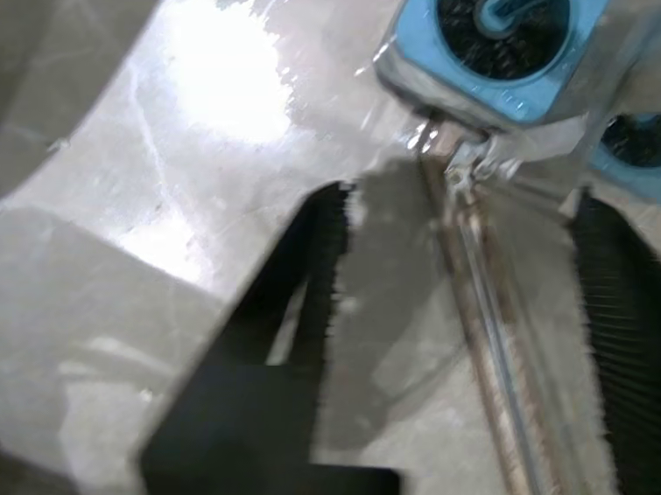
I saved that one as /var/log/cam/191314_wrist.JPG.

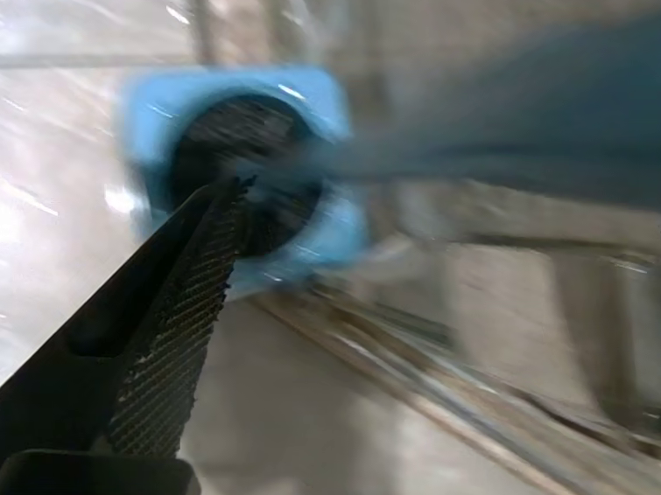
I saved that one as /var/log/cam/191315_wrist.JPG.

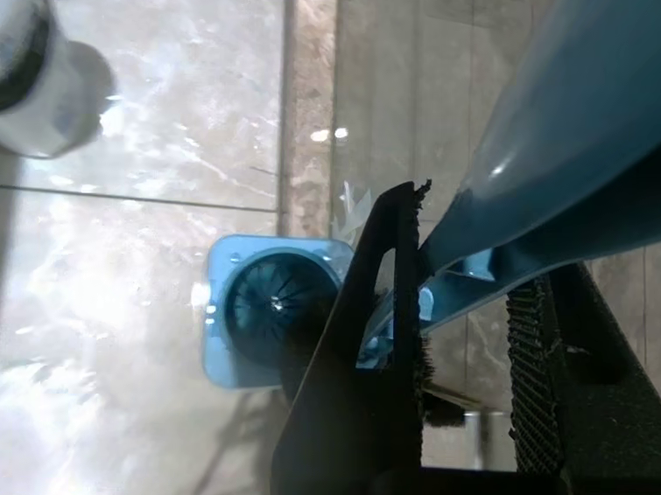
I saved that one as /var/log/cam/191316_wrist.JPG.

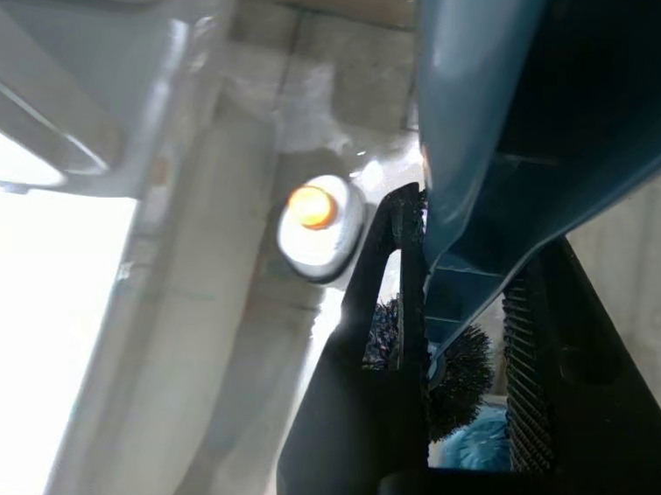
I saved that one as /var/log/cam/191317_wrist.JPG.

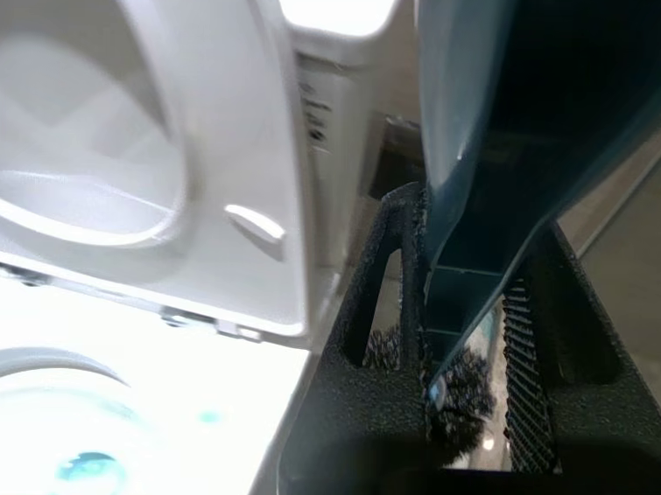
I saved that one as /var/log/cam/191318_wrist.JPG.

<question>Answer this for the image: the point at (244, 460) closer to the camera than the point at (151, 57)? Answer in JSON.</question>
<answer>{"result": false}</answer>
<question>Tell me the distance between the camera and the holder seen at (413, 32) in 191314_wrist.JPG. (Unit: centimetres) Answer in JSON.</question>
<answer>{"result_cm": 29.7}</answer>
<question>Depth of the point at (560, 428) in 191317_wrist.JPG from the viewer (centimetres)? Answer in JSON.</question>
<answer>{"result_cm": 7.2}</answer>
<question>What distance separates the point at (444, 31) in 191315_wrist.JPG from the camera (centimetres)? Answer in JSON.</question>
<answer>{"result_cm": 46.0}</answer>
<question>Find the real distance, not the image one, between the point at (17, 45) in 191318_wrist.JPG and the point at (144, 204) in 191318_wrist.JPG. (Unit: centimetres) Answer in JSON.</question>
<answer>{"result_cm": 13.2}</answer>
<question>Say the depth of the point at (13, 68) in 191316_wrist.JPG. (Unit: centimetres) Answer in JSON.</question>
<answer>{"result_cm": 36.2}</answer>
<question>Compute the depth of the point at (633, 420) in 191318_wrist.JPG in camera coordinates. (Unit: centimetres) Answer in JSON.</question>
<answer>{"result_cm": 7.2}</answer>
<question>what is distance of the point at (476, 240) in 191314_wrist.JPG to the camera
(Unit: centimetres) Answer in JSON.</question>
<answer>{"result_cm": 45.9}</answer>
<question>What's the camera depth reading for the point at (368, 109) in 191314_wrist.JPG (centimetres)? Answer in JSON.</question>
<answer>{"result_cm": 47.4}</answer>
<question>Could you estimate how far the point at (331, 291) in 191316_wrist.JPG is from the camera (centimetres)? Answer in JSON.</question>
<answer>{"result_cm": 37.9}</answer>
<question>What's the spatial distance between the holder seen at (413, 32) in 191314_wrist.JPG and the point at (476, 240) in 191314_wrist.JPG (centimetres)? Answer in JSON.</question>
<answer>{"result_cm": 21.1}</answer>
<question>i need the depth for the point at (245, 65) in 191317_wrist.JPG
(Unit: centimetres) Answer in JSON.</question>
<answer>{"result_cm": 71.3}</answer>
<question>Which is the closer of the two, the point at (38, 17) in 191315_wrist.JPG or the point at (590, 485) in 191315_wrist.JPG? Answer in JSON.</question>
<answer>{"result": "point at (38, 17) in 191315_wrist.JPG"}</answer>
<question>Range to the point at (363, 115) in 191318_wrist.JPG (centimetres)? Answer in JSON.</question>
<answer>{"result_cm": 37.5}</answer>
